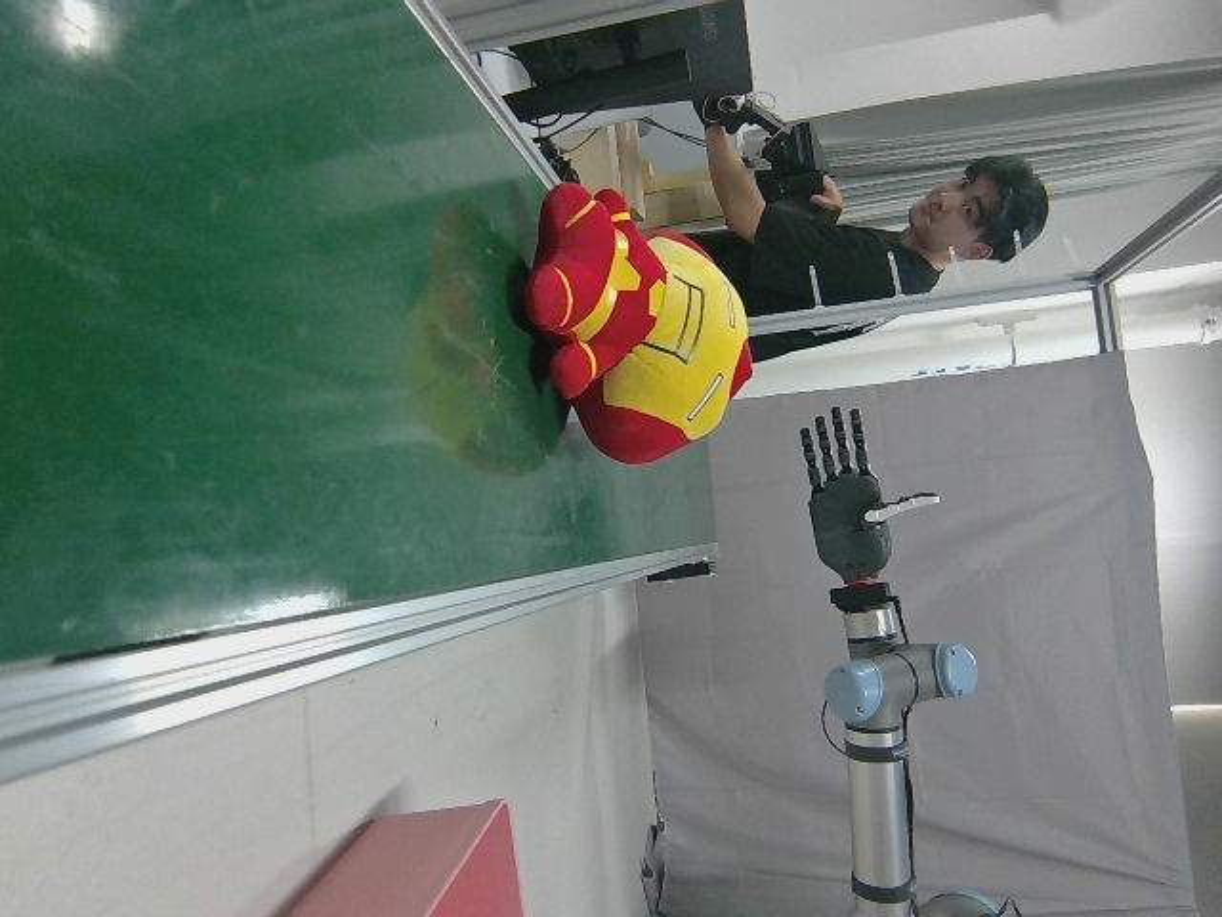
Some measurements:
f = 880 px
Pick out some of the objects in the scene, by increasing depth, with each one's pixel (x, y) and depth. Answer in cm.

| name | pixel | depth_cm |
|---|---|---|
| red yellow plush toy | [652, 352] | 51.7 |
| red box | [453, 862] | 57.4 |
| black monitor | [703, 50] | 116.5 |
| gray curtain | [1054, 788] | 155.8 |

